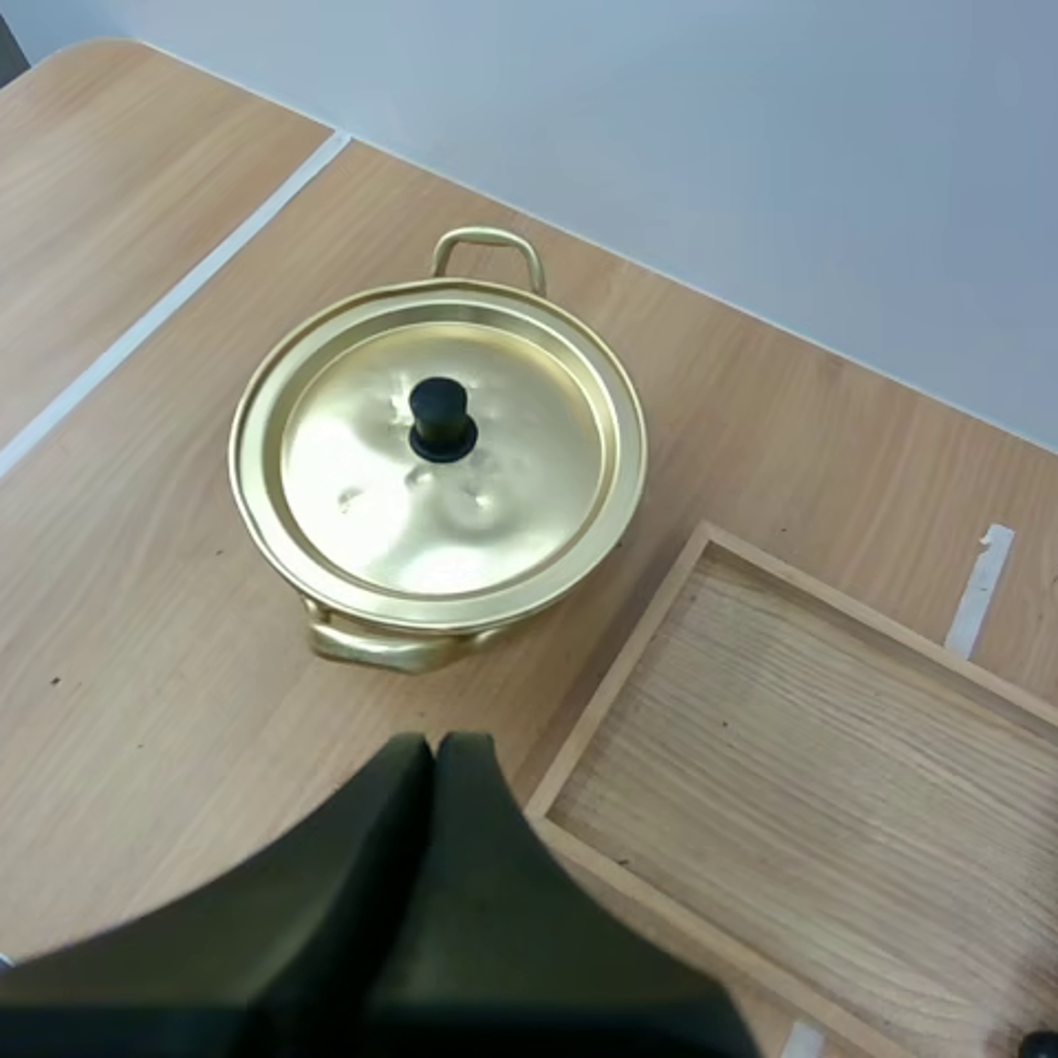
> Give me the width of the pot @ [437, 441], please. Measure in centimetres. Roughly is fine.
The pot @ [437, 441]: about 17 cm.
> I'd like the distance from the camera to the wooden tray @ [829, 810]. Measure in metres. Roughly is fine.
0.35 m or so.
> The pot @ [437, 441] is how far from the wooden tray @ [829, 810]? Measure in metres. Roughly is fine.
I'd say 0.22 m.
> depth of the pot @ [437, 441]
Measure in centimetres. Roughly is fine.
I'd estimate 34 cm.
